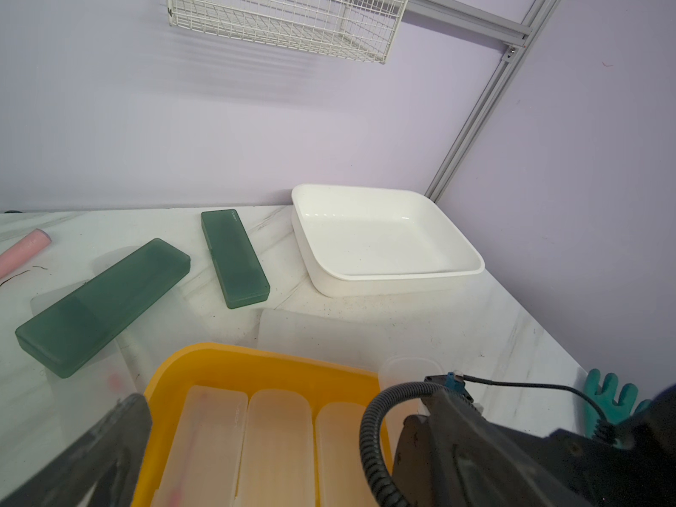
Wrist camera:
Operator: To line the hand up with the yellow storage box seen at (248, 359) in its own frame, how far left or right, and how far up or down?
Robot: left 5.4 cm; down 15.9 cm
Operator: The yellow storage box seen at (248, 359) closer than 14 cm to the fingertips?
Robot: no
